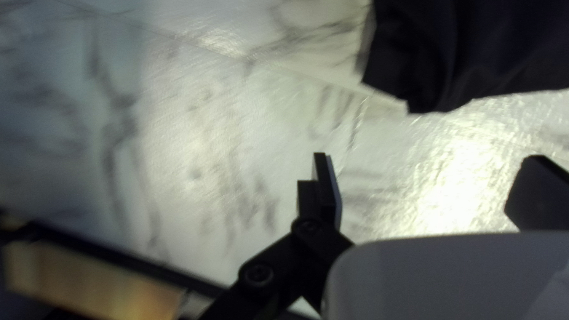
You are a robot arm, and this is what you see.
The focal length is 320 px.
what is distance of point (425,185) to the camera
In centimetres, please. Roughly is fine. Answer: 36 centimetres.
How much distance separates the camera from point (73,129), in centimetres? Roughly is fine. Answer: 40 centimetres from the camera.
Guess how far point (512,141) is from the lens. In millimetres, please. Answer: Roughly 324 millimetres from the viewpoint.
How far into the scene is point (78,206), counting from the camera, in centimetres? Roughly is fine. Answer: Approximately 44 centimetres.
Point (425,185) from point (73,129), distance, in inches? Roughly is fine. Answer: Around 17 inches.
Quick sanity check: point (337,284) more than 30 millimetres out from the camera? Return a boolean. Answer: True
